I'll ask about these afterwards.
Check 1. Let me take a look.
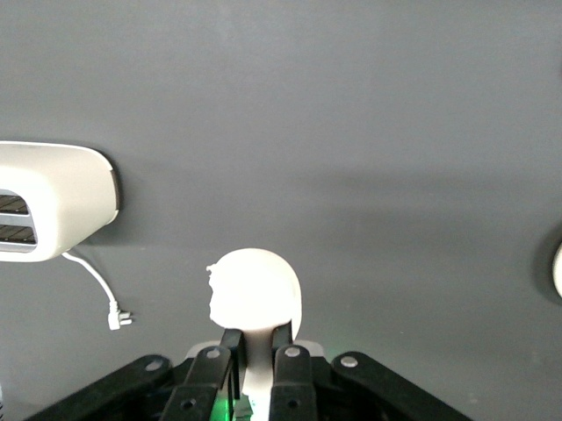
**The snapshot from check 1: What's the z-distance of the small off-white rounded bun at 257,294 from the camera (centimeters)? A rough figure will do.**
15 cm

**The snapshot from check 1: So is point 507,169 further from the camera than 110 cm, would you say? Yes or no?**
no

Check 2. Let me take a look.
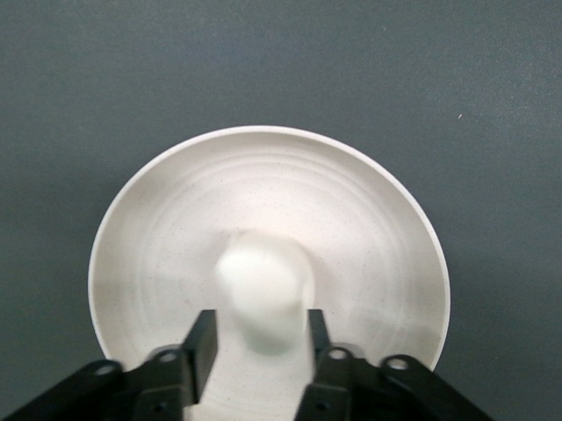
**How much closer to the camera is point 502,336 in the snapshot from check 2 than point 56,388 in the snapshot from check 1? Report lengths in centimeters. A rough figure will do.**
55 cm

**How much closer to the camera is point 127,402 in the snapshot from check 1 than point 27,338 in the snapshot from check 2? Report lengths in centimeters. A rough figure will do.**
13 cm

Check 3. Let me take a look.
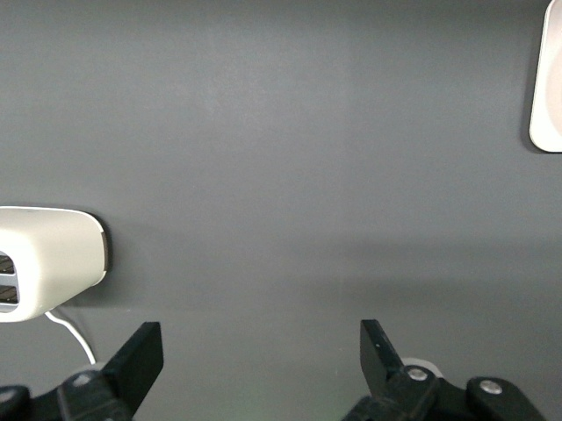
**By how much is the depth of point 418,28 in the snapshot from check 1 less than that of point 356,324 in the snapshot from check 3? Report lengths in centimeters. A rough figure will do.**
12 cm

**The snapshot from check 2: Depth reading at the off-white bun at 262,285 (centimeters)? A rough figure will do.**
19 cm

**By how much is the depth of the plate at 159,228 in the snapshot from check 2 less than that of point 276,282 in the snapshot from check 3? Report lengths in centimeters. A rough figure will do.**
37 cm

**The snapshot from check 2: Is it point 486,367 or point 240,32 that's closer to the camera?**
point 240,32

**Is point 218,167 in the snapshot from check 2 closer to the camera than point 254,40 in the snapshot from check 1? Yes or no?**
yes

